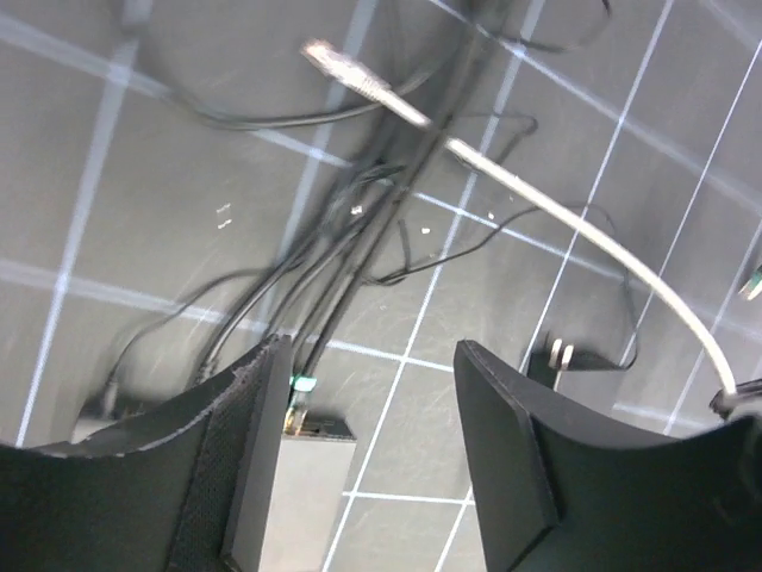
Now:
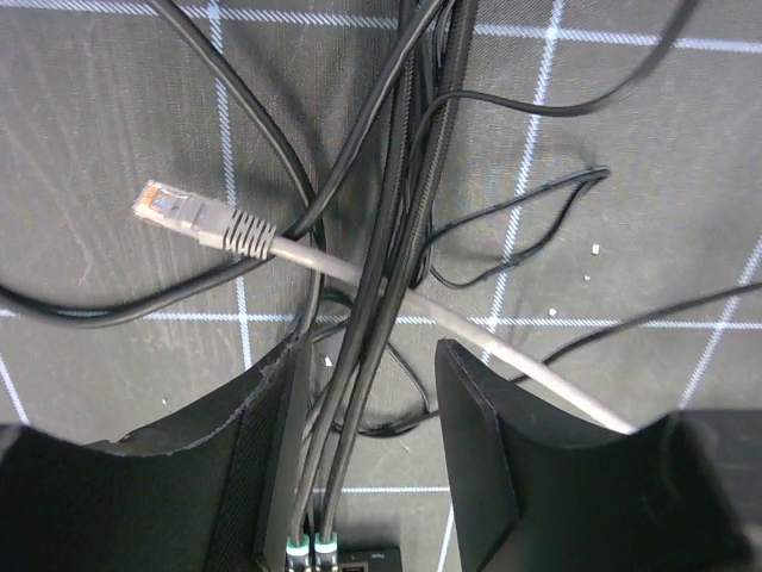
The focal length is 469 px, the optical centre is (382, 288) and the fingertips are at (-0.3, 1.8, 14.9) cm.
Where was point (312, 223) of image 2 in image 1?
[407, 92]
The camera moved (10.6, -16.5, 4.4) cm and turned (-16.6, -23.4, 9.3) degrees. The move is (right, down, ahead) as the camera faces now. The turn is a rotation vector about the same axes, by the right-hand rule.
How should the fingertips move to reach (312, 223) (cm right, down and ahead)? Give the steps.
In image 1: (407, 92)
Lens distortion: small
Without the rotation = (407, 92) rotated by (16.6, 23.4, -9.3) degrees = (585, -154)
Shift in y = -154 - 223 = -377 px
Pixels from centre = -154 - 288 = -442 px
Depth = (focal length · move down - pixels from centre · move ahead) / shift = (469 · (-16.5) - (-442) · 4.4) / (-377) = (-7738.5 - (-1944.8)) / (-377) = -5793.7 / (-377) = 15.4 cm
Right of the camera = (x - centre x) · depth / focal length = (312 - 382) · 15.4 / 469 = -2.3 cm
Down from the camera = (y - centre y) · depth / focal length = (223 - 288) · 15.4 / 469 = -2.1 cm
From the fingertips = (right, down, depth) - fingertips = (-2.3, -2.1, 15.4) - (-0.3, 1.8, 14.9) = (-2.0, -3.9, 0.5) cm
Between the fingers? no
